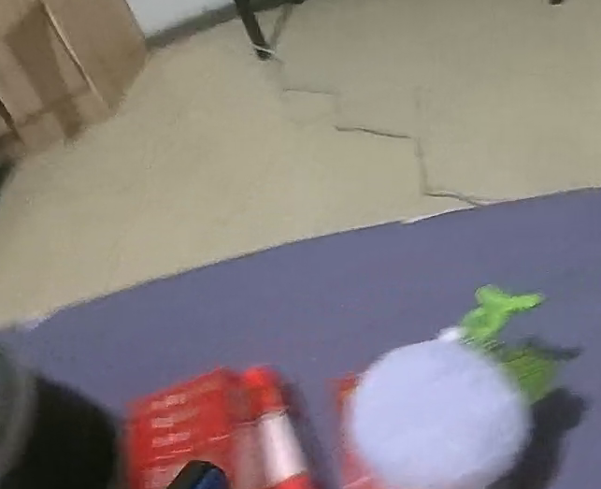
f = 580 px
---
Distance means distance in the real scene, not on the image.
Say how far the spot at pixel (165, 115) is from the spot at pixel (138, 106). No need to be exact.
Around 21 cm, point to point.

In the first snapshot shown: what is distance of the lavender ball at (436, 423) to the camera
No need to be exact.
18 cm.

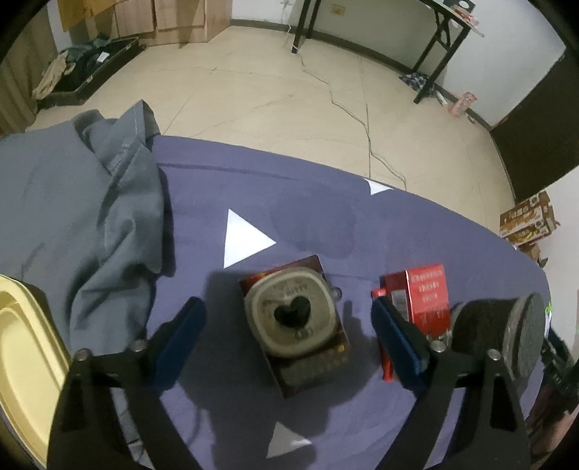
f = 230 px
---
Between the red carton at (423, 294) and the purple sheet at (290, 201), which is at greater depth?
The purple sheet is further away.

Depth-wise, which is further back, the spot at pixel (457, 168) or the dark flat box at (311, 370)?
The more distant is the spot at pixel (457, 168).

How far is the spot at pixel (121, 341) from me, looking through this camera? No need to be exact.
About 10 cm from the camera.

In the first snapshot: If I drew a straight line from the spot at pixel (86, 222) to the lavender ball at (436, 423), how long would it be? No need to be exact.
Around 134 cm.

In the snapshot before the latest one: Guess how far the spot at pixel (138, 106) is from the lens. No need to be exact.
I'd estimate 172 cm.

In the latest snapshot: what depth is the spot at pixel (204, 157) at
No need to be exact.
I'd estimate 16 cm.

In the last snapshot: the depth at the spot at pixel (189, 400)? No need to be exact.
It's about 12 cm away.

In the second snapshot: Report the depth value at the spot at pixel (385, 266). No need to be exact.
The camera is 17 cm from the spot at pixel (385, 266).

